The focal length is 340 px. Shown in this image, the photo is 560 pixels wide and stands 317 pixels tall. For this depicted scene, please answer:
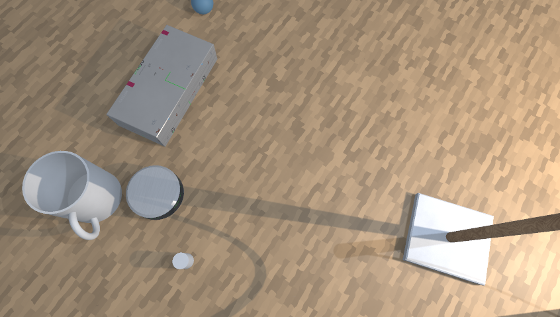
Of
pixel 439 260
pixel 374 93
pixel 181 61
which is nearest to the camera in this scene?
pixel 439 260

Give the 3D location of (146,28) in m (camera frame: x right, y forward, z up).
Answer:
(-0.262, 0.666, 0.255)

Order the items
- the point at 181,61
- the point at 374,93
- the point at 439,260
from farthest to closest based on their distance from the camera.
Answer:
the point at 374,93
the point at 181,61
the point at 439,260

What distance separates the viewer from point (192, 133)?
604mm

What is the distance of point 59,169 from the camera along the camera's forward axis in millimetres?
517

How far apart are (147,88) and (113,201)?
7.67 inches

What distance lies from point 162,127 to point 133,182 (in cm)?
10.0

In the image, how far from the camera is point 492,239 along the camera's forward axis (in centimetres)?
56.4

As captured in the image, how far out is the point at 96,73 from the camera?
2.081 feet

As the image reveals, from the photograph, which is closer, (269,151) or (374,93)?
(269,151)

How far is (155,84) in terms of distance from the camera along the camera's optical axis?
578mm

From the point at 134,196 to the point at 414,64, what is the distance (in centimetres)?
56.0

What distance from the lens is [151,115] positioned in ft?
1.839

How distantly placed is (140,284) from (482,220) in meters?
0.558

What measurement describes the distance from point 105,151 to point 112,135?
1.21 inches

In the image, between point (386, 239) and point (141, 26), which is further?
point (141, 26)

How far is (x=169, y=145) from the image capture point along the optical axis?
1.956 feet

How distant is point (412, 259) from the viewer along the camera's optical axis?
0.536 m

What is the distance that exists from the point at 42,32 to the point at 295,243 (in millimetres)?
626

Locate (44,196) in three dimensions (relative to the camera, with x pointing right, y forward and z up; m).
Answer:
(-0.346, 0.498, -0.056)

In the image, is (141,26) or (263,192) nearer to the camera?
(263,192)

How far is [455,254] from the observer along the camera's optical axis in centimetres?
54.0

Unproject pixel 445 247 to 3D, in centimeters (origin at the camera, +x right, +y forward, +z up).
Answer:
(26.5, 54.3, -14.2)
